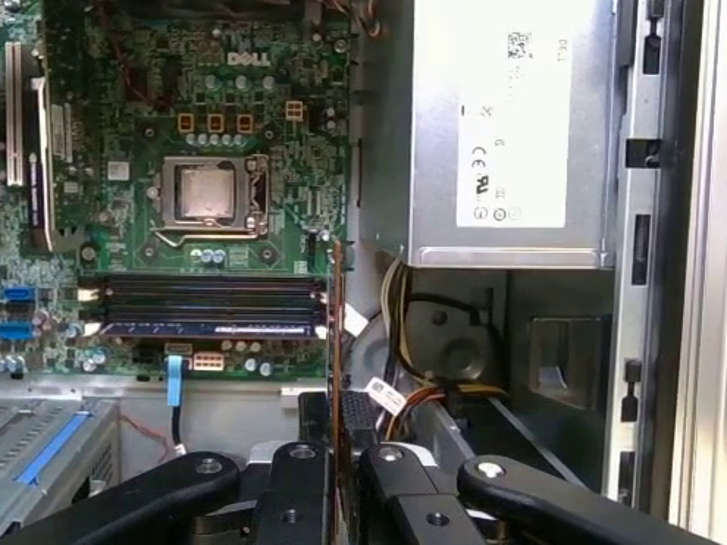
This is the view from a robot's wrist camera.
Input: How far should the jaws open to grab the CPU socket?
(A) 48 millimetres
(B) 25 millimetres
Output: (A) 48 millimetres
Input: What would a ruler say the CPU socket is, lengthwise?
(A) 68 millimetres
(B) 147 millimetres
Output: (A) 68 millimetres
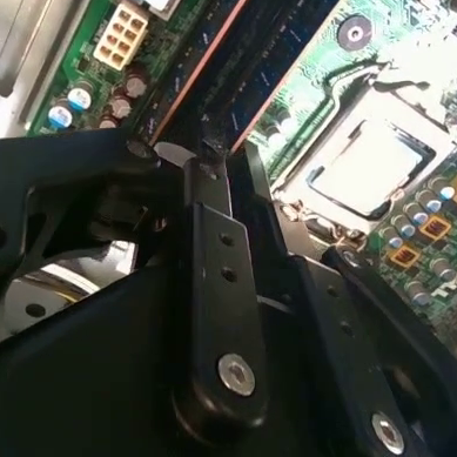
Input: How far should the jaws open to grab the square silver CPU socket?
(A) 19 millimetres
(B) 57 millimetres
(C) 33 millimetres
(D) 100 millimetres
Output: (B) 57 millimetres
